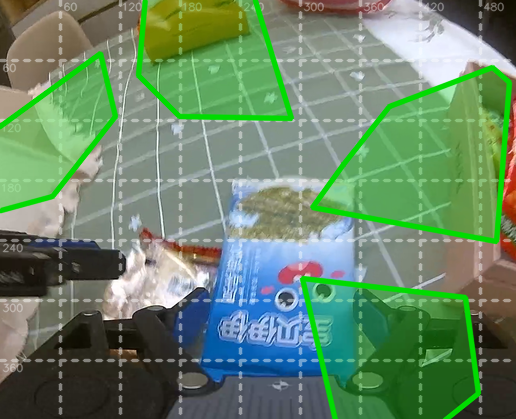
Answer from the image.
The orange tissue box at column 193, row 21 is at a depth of 353 mm.
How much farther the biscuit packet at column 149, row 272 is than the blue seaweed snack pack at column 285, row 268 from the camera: 44 mm.
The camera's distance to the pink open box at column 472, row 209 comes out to 143 mm.
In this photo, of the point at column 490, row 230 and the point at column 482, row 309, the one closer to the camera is the point at column 490, row 230.
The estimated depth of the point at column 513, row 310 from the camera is 131 mm.
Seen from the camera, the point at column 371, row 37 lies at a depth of 339 mm.
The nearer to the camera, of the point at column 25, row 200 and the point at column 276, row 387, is the point at column 276, row 387.
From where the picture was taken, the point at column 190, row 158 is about 269 mm away.
